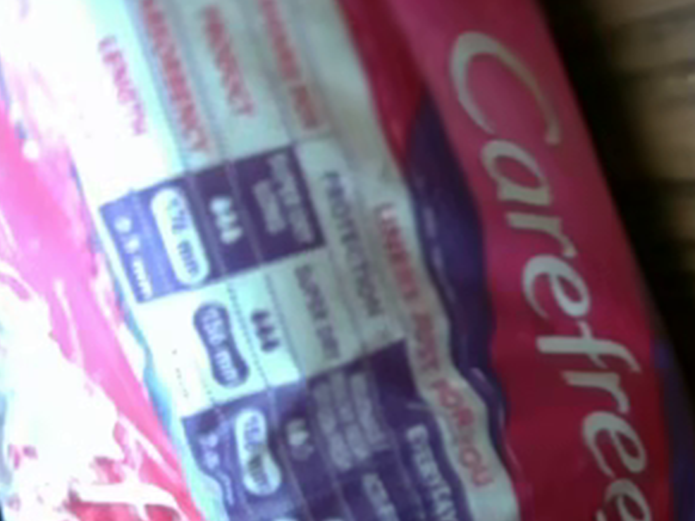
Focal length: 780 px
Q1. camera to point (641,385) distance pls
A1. Approximately 3.1 inches.

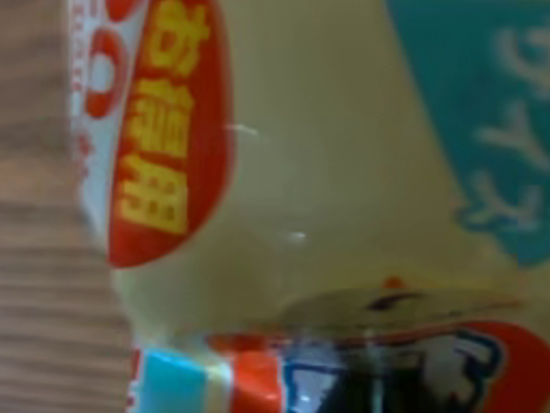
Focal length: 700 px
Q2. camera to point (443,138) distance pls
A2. Approximately 3.6 inches.

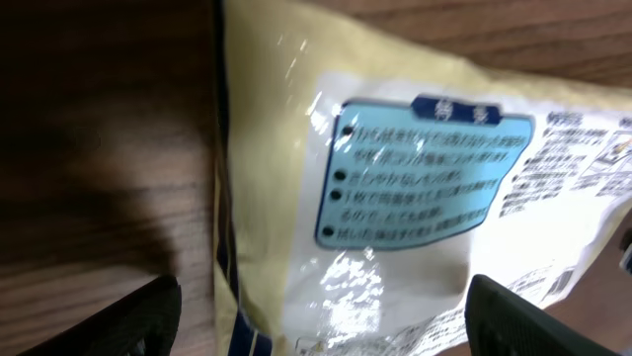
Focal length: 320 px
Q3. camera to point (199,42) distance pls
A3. Approximately 2.8 inches.

